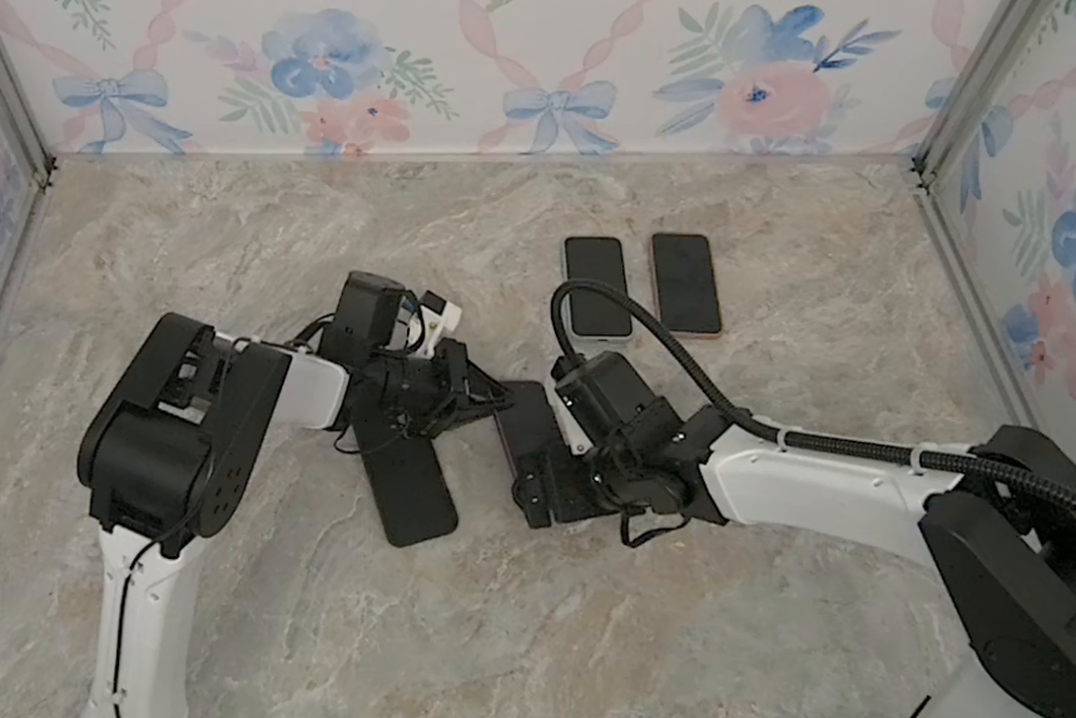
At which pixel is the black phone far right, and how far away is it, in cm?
(687, 302), 108.6 cm
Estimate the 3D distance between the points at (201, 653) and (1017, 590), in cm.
65.5
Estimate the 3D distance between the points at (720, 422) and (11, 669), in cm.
65.3
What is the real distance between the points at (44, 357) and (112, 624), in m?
0.507
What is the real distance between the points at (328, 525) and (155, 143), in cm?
59.6
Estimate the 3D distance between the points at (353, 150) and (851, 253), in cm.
64.4
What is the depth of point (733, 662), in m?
0.843
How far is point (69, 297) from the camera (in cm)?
109.6
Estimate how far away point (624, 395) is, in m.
0.740
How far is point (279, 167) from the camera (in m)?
1.233
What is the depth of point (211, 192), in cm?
120.4
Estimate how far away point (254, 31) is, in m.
1.121
